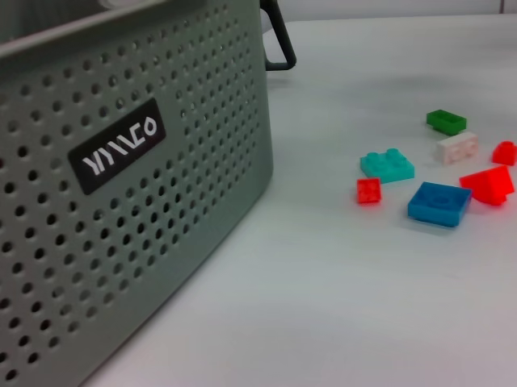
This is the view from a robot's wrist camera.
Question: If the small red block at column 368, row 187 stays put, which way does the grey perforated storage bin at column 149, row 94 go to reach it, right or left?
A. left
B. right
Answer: B.

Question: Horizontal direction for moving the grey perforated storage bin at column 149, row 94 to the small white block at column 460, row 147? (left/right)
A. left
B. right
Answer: B.

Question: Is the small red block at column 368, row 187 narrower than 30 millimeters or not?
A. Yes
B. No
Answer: A.

